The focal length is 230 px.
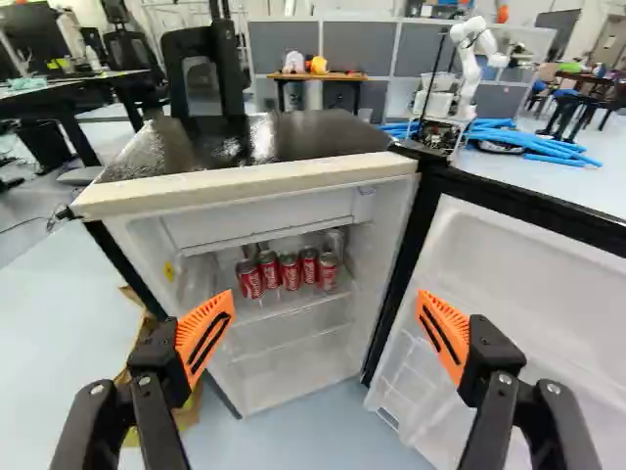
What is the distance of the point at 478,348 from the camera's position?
0.11 metres

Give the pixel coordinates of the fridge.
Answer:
(253, 184)

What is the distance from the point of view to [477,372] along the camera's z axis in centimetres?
11.1

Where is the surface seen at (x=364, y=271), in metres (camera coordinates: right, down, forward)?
(0.109, 0.070, 0.612)

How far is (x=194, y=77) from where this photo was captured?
0.64m

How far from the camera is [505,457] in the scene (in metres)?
0.08

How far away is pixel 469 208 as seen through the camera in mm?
311

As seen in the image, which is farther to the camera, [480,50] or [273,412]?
[480,50]

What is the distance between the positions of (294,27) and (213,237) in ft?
9.86

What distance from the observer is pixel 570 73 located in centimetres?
377.1

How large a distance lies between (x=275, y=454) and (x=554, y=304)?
81.1 cm

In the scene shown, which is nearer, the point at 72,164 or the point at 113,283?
the point at 113,283

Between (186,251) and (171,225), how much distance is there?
0.204 feet

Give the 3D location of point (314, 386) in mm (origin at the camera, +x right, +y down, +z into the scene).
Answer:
(-28, 497, 821)

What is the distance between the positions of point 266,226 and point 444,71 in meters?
2.88

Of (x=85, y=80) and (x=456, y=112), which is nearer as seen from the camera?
(x=85, y=80)

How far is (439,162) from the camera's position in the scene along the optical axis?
0.33 meters

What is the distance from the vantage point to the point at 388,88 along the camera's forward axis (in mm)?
2746
